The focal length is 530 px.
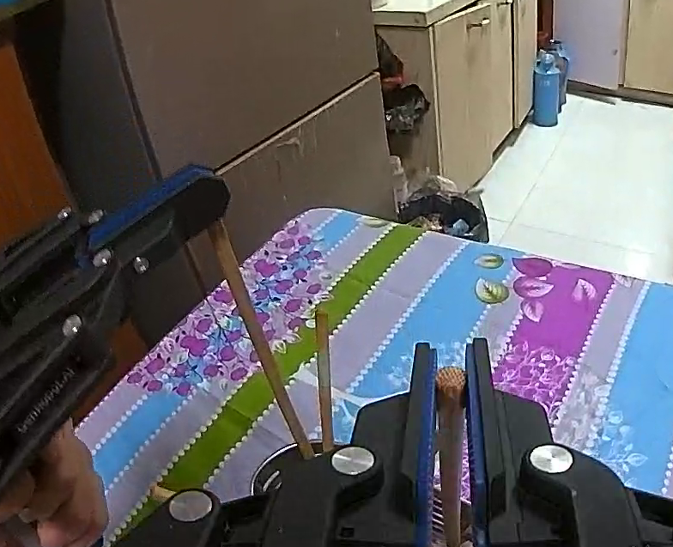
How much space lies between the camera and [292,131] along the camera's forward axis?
3.116ft

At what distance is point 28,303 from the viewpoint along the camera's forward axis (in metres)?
0.178

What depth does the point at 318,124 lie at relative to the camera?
999mm

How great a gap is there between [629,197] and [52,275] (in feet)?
6.741

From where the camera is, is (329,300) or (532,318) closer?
(532,318)

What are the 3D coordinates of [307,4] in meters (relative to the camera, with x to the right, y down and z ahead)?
(-0.069, -0.479, 0.871)

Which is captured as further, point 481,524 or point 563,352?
point 563,352

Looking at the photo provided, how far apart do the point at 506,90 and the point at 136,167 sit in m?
1.674

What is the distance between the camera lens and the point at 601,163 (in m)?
2.025

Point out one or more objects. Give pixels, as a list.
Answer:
- wooden stick (449,457)
- holder (273,472)

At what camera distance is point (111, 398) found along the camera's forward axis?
562 mm

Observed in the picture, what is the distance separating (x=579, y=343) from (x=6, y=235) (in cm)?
91.6

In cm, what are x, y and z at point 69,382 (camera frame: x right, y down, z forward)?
(-7.5, 3.1, 13.2)

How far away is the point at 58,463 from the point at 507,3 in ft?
6.809

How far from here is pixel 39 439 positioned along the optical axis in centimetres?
12.5

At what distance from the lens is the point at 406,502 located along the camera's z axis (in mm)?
78

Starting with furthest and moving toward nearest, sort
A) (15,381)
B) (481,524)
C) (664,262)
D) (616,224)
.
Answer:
1. (616,224)
2. (664,262)
3. (15,381)
4. (481,524)

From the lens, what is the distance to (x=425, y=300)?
0.595 meters
